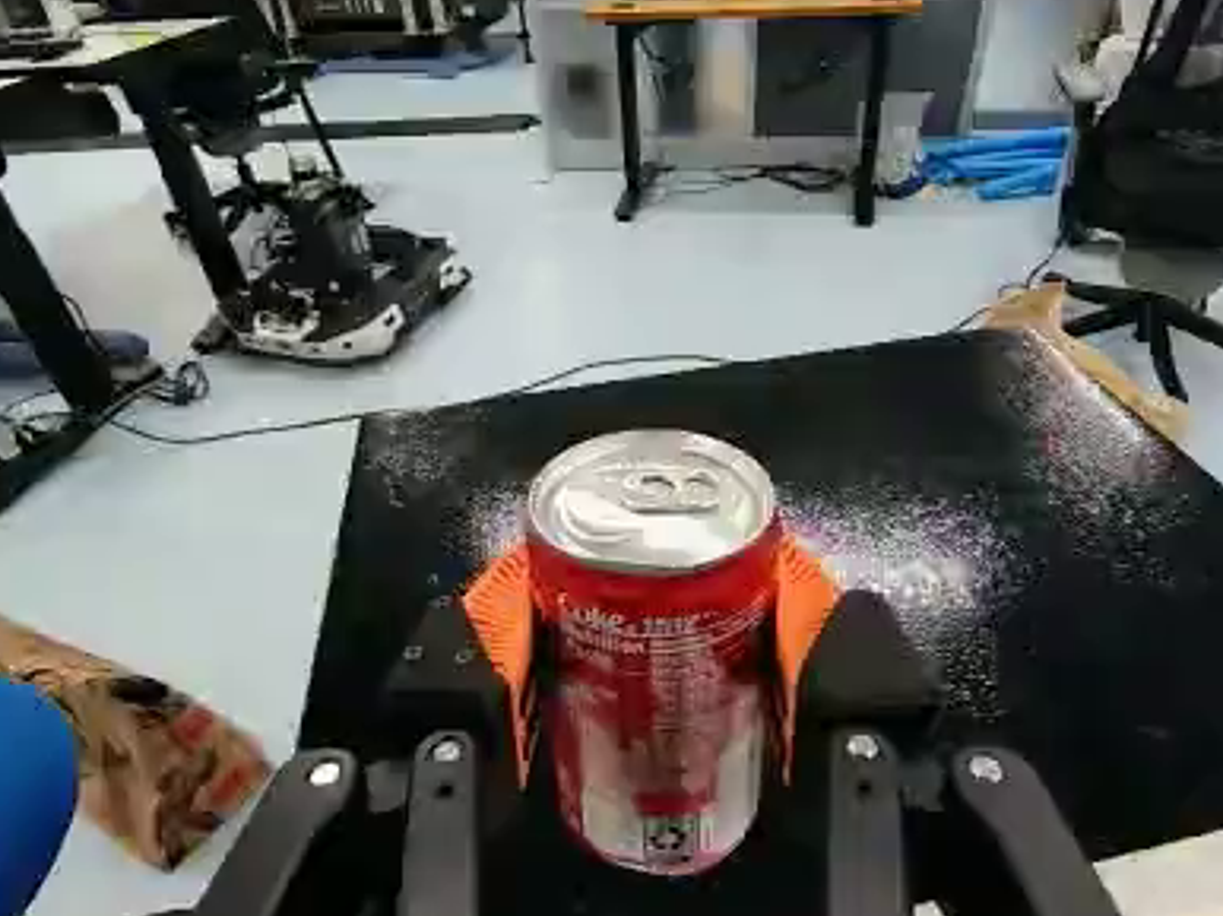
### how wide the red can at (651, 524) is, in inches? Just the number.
1.8

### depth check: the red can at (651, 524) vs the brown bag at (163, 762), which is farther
brown bag

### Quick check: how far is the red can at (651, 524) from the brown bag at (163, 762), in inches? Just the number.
42.7

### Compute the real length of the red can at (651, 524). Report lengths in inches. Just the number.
4.6

